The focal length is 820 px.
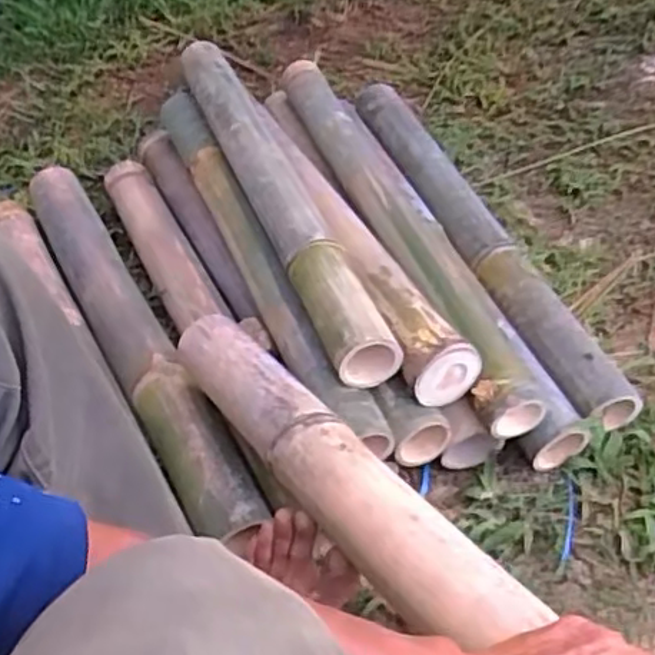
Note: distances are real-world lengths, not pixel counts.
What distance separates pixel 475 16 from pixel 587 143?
1.364ft

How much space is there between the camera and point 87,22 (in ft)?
4.99

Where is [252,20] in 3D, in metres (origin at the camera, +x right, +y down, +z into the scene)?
(-0.141, -0.571, 1.516)

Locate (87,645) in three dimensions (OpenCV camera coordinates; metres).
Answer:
(-0.074, 0.098, 0.251)

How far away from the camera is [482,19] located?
144.9 centimetres

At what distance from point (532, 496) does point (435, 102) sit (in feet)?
2.31

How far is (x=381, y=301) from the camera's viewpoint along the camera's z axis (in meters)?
0.81

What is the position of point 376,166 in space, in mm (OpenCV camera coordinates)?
(59, -197, 1009)

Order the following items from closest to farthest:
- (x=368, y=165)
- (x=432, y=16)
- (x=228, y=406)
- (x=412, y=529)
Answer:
1. (x=412, y=529)
2. (x=228, y=406)
3. (x=368, y=165)
4. (x=432, y=16)

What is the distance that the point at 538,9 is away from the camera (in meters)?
1.50

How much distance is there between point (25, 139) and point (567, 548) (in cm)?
100.4

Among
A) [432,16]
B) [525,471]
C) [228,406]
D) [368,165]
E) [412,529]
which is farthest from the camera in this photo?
[432,16]

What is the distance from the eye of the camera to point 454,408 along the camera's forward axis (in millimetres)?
795

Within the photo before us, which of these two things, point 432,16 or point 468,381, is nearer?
point 468,381

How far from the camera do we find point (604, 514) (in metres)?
0.78

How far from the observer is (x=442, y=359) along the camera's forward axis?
74.3 centimetres

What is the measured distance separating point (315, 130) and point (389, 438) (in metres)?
0.47

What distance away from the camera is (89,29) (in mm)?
1505

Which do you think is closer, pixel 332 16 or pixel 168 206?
pixel 168 206

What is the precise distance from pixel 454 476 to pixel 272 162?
39.2 cm

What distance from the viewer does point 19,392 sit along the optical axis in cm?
37.5

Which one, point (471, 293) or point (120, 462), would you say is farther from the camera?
point (471, 293)

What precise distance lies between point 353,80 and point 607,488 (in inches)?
32.74
